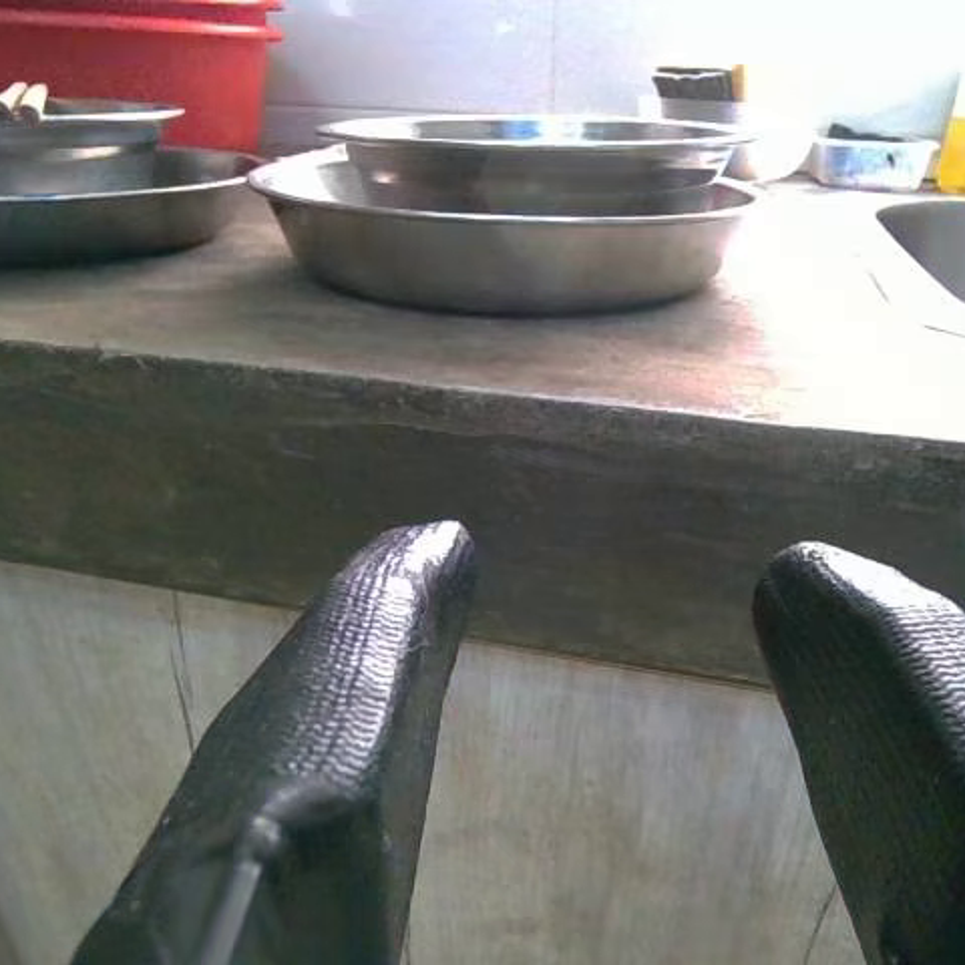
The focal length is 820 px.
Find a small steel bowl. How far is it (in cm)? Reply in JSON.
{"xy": [445, 161], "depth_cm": 24.5}
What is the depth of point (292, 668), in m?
0.067
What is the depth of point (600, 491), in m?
0.207
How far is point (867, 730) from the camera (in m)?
0.074
